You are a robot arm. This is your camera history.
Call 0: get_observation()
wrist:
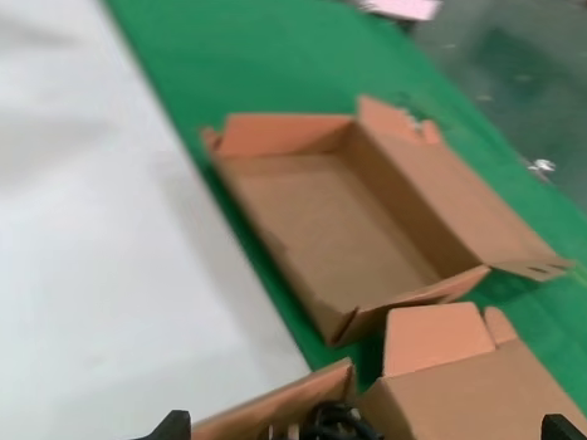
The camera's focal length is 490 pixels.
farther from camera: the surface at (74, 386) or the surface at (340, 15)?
The surface at (340, 15).

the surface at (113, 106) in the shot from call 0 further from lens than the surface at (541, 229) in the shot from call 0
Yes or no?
No.

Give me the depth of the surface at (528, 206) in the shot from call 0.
70.3 cm.

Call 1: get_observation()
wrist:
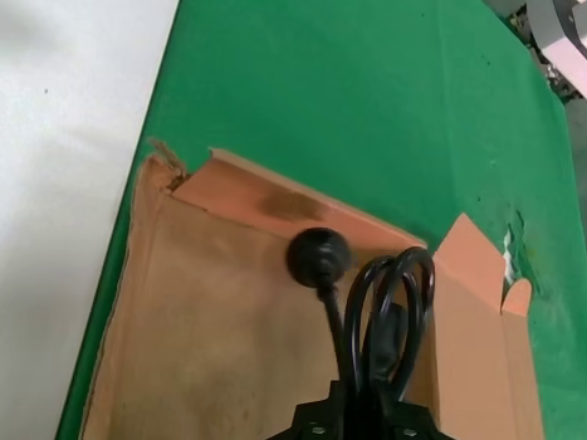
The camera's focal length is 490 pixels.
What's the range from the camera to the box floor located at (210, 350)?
27.5 cm.

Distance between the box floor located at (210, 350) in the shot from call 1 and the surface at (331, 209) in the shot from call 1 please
10.5 cm.

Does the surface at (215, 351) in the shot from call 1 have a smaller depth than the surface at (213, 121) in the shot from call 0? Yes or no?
Yes.

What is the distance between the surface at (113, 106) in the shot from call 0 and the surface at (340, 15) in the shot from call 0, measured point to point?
63.5 cm.

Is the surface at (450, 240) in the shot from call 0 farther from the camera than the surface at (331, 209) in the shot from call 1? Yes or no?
Yes.

